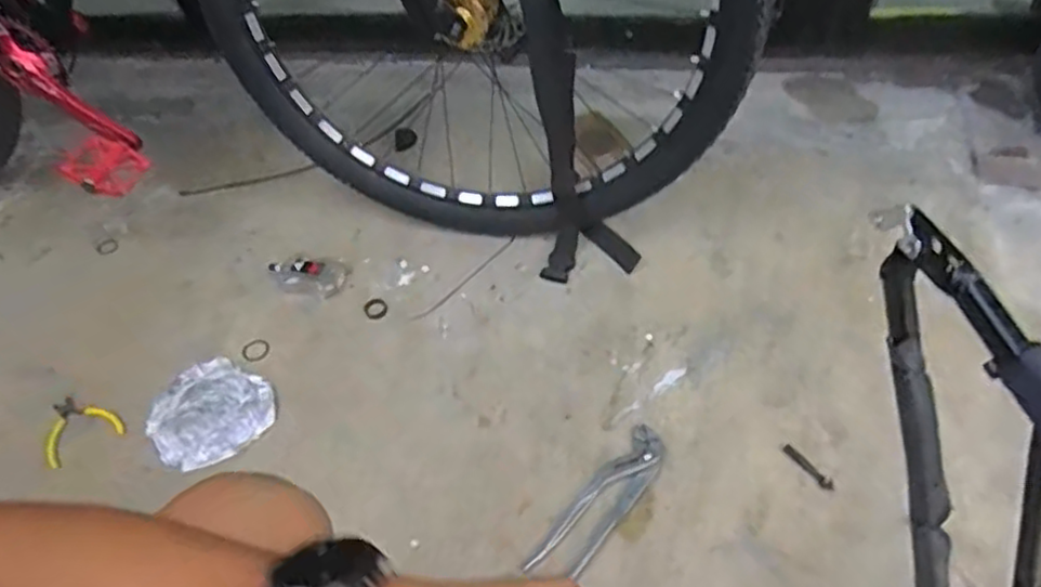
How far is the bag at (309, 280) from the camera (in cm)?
112.3
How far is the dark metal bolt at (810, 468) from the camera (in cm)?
88.0
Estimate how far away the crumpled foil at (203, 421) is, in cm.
98.8
